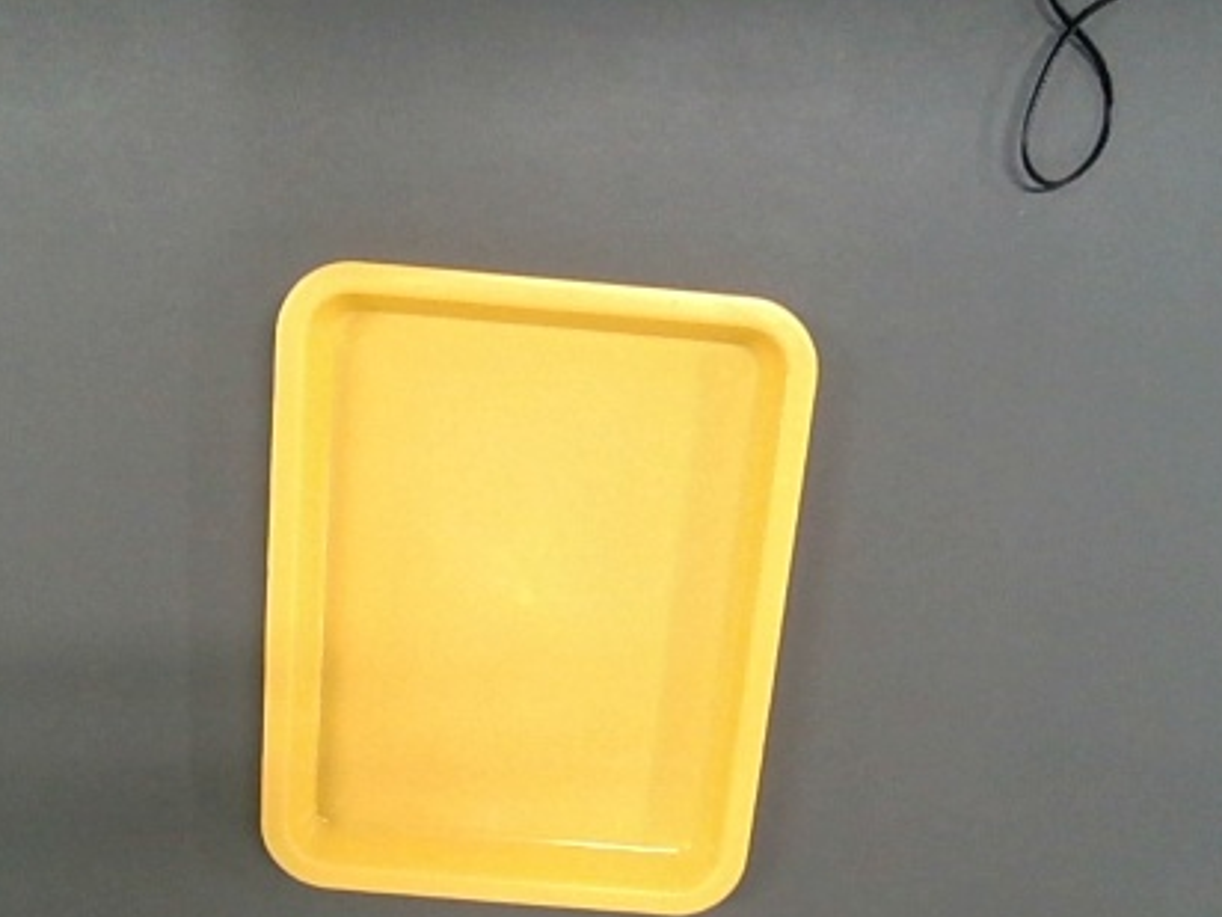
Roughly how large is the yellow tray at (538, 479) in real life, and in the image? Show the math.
True size ≈ 33.5 cm
Opposite edges: (498, 900), (554, 282)
Size in pixels = √((554 − 498)² + (900 − 282)²) = 621 px
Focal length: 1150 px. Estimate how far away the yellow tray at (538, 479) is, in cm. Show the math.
Distance from the camera = focal length × true size / size in pixels = 1150 × 33.5 / 621 = 62.0 cm
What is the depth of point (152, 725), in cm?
64.4
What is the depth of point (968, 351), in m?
0.59
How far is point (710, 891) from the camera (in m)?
0.64
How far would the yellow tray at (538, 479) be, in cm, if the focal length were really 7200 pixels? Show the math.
Distance from the camera = focal length × true size / size in pixels = 7200 × 33.5 / 621 = 388.4 cm
